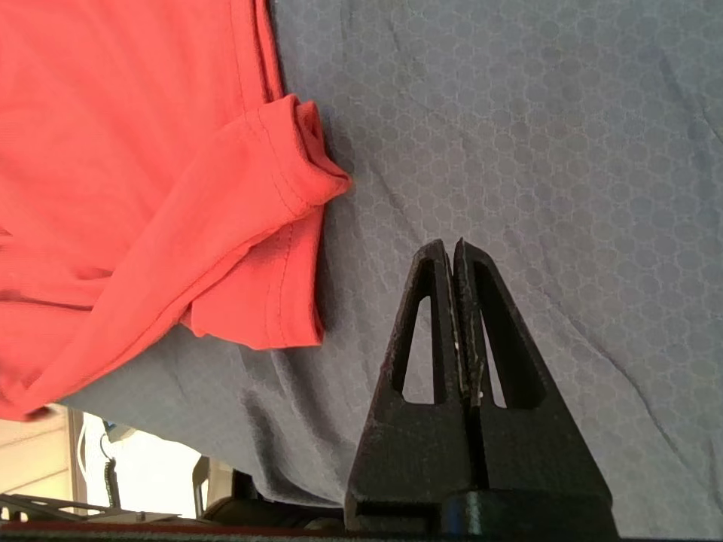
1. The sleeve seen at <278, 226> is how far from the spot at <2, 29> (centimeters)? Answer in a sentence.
The distance separating the spot at <2, 29> and the sleeve seen at <278, 226> is roughly 30.7 centimeters.
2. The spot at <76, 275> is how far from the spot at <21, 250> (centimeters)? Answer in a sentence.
The distance separating the spot at <21, 250> and the spot at <76, 275> is roughly 6.8 centimeters.
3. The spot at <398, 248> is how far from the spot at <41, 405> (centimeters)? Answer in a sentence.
The distance separating the spot at <41, 405> and the spot at <398, 248> is roughly 35.1 centimeters.
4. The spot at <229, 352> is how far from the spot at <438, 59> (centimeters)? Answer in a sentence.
The distance separating the spot at <438, 59> and the spot at <229, 352> is roughly 17.0 centimeters.
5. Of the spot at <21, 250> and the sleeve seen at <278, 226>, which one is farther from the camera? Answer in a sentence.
Between the sleeve seen at <278, 226> and the spot at <21, 250>, the object deeper in the scene is the spot at <21, 250>.
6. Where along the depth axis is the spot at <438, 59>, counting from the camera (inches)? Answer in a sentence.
Looking through the camera, the spot at <438, 59> is about 7.5 inches away.
